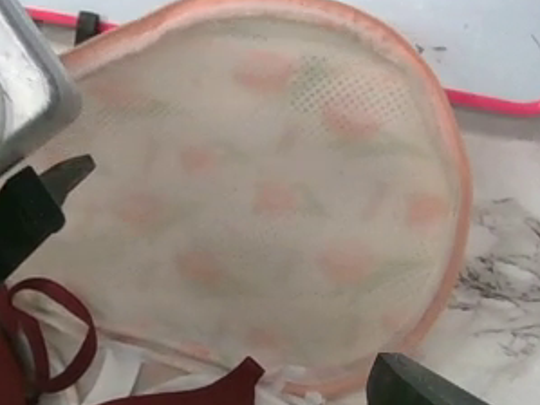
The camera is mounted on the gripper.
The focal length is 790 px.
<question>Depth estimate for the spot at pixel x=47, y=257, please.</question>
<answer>Roughly 448 mm</answer>
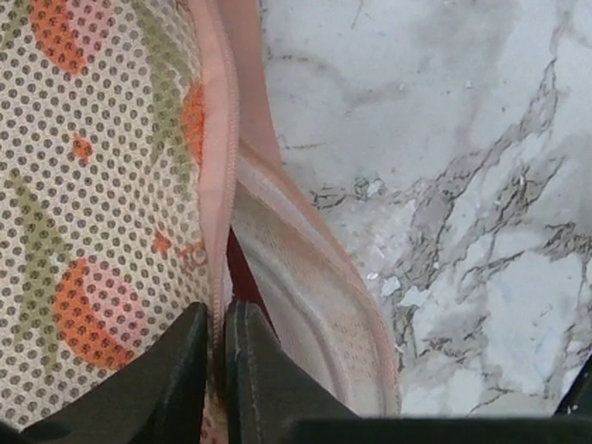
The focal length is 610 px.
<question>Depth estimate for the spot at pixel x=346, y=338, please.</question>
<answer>Roughly 197 mm</answer>
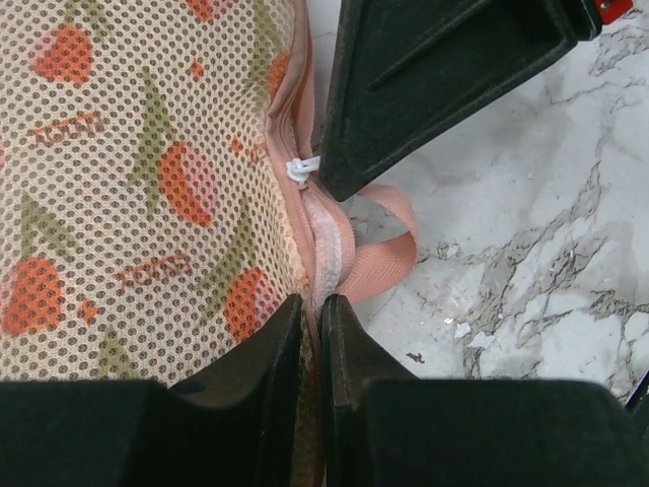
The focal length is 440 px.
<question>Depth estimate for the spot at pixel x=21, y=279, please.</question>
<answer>Roughly 124 mm</answer>
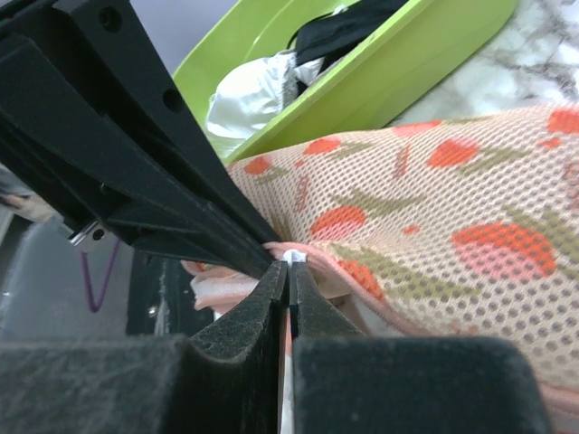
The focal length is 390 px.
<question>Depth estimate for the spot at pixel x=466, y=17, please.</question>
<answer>Roughly 252 mm</answer>
